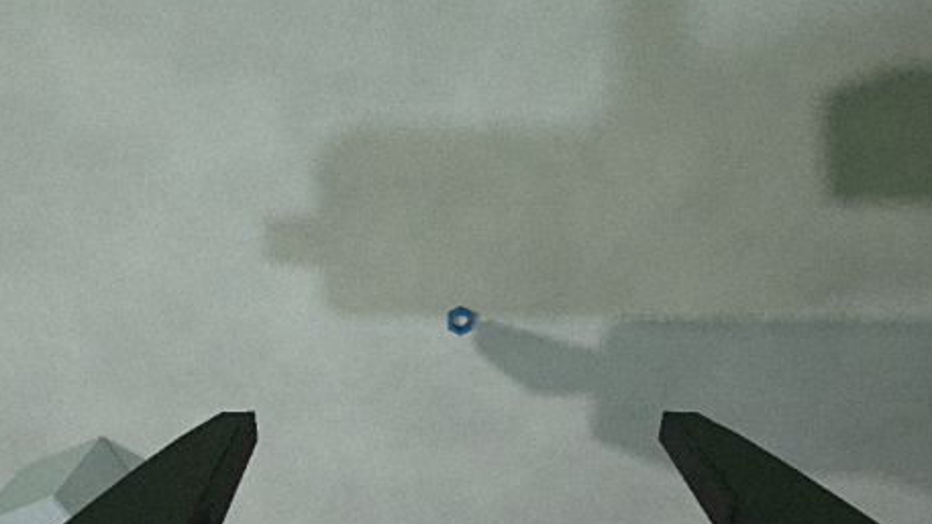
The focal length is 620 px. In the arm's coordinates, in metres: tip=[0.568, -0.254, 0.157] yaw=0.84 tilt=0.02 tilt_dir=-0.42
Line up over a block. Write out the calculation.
Block: pixel (43, 500)
Spot straight below the gripper: (442, 270)
Gap right in the picture ~ -0.148 m
Gap up in the picture ~ -0.076 m
Picture right, in the arm's axes = (cos(yaw), sin(yaw)) = (cos(0.84), sin(0.84)) = (0.667, 0.745)
Picture up, in the arm's axes = (-sin(yaw), cos(yaw)) = (-0.745, 0.667)
Move = gap right * picture right + gap up * picture up = -0.148 * (0.667, 0.745) + (-0.076) * (-0.745, 0.667) = (-0.042, -0.161) m
Target = tip + move = (0.568, -0.254) + (-0.042, -0.161) = (0.526, -0.415) m
Length of the move = sqrt((-0.042)**2 + (-0.161)**2) = 0.166 m
Lined up to begin with (within 0.02 m)? 0.166 >= 0.02, so no
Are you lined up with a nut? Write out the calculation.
Nut: pixel (459, 329)
Spot straight below the gripper: (442, 270)
Gap right in the picture ~ 0.007 m
Gap up in the picture ~ -0.023 m
Picture right, in the arm's axes = (cos(yaw), sin(yaw)) = (cos(0.84), sin(0.84)) = (0.667, 0.745)
Picture up, in the arm's axes = (-sin(yaw), cos(yaw)) = (-0.745, 0.667)
Move = gap right * picture right + gap up * picture up = 0.007 * (0.667, 0.745) + (-0.023) * (-0.745, 0.667) = (0.022, -0.010) m
Target = tip + move = (0.568, -0.254) + (0.022, -0.010) = (0.590, -0.264) m
Length of the move = sqrt(0.022**2 + (-0.010)**2) = 0.024 m
Lined up (within 0.02 m)? 0.024 >= 0.02, so no
